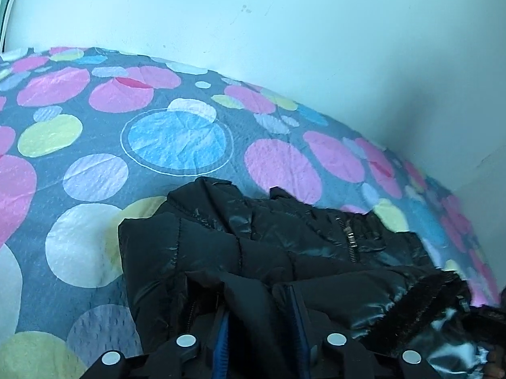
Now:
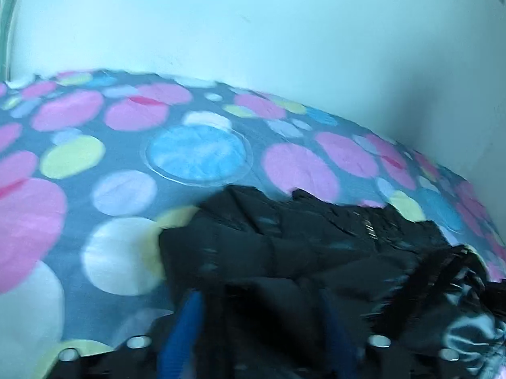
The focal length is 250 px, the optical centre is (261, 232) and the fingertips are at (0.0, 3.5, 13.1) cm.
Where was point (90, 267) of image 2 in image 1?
[51, 254]
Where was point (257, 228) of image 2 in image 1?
[227, 227]
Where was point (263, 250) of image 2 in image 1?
[230, 252]
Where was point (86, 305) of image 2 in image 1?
[43, 294]
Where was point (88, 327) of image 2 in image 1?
[43, 318]
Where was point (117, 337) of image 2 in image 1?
[71, 331]
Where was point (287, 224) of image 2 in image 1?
[261, 224]
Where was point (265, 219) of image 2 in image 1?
[238, 217]
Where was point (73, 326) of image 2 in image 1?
[28, 316]
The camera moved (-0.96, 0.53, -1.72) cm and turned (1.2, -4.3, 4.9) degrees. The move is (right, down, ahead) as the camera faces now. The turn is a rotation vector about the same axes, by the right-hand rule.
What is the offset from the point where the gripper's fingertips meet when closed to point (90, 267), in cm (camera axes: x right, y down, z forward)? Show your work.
In image 1: (51, 254)
Lens distortion: too large to triangulate
Depth ≈ 18.3 cm
Right of the camera ≈ -15.3 cm
Down from the camera ≈ 3.1 cm
From the fingertips = (right, down, depth) - fingertips = (-15.3, 3.1, 18.3) - (0.0, 3.5, 13.1) = (-15.3, -0.4, 5.2) cm
Between the fingers? no
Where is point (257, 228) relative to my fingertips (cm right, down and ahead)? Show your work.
In image 1: (227, 227)
Lens distortion: small
Without the rotation = (227, 227) rotated by (-1.2, 4.3, -4.9) degrees = (246, 234)
Shift in x = 246 - 257 = -11 px
Pixels from centre = 246 - 261 = -15 px
Depth = (focal length · move right - pixels from centre · move ahead) / shift = (250 · (-0.96) - (-15) · (-1.72)) / (-11) = (-240 - 25.8) / (-11) = -265.8 / (-11) = 24.2 cm
Right of the camera = (x - centre x) · depth / focal length = (257 - 261) · 24.2 / 250 = -0.4 cm
Down from the camera = (y - centre y) · depth / focal length = (228 - 232) · 24.2 / 250 = -0.4 cm
From the fingertips = (right, down, depth) - fingertips = (-0.4, -0.4, 24.2) - (0.0, 3.5, 13.1) = (-0.4, -3.9, 11.1) cm
Between the fingers? no
